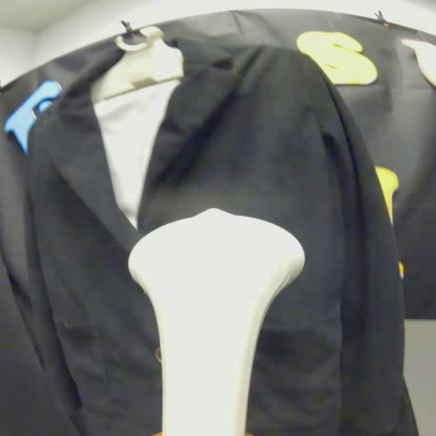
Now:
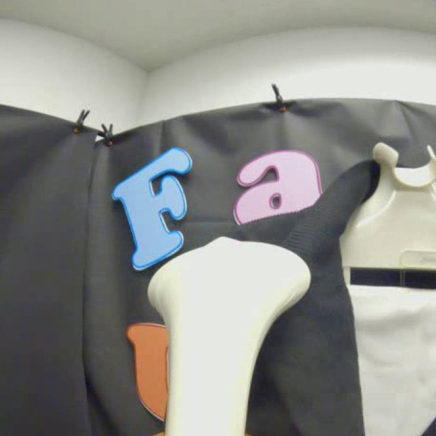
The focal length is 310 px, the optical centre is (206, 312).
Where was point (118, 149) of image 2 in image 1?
[6, 95]
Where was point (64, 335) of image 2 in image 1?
out of view
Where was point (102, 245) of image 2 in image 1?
[2, 167]
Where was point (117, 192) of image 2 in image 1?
[8, 125]
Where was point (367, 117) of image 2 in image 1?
[200, 25]
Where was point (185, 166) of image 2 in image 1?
[56, 91]
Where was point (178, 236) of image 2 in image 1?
hidden
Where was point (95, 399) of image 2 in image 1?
[18, 291]
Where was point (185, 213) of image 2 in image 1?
hidden
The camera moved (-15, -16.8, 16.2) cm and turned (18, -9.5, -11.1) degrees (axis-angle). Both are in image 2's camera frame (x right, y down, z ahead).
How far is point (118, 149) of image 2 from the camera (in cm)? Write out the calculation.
In image 1: (6, 95)
Lens distortion: too large to triangulate
Depth by eye ~ 84.7 cm
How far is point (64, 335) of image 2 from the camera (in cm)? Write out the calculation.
In image 1: out of view, so can't triangulate
Depth by eye ~ 75.0 cm
